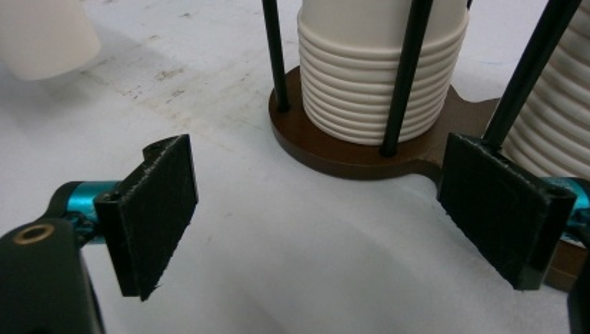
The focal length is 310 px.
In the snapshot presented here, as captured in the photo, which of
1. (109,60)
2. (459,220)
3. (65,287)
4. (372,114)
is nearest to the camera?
(65,287)

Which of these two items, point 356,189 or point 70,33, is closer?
point 356,189

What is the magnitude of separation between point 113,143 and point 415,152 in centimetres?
17.2

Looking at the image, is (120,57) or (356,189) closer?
(356,189)

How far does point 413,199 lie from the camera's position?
5.61 inches

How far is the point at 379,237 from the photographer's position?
0.131 metres

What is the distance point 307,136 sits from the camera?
6.32 inches

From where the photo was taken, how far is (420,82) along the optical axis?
129 millimetres

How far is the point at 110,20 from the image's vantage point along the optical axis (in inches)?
12.71

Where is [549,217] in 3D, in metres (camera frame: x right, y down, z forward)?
(0.052, 0.010, 0.063)

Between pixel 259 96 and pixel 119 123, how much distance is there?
0.093 m

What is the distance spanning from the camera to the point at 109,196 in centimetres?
6.5

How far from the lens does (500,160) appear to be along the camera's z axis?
0.076m

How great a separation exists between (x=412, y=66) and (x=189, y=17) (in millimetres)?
272

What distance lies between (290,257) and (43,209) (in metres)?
0.130

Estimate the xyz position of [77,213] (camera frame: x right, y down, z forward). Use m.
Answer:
(-0.050, 0.011, 0.071)

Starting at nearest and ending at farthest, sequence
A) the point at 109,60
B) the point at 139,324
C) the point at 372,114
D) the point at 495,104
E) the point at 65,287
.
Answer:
the point at 65,287 → the point at 139,324 → the point at 372,114 → the point at 495,104 → the point at 109,60

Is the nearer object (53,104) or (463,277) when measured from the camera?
(463,277)

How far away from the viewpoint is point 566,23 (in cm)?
7.8

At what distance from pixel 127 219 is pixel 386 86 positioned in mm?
105

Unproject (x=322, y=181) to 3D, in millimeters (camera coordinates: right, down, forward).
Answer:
(13, 7, 154)

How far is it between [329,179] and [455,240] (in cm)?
6.1

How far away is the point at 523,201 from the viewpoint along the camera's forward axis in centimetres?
6.8
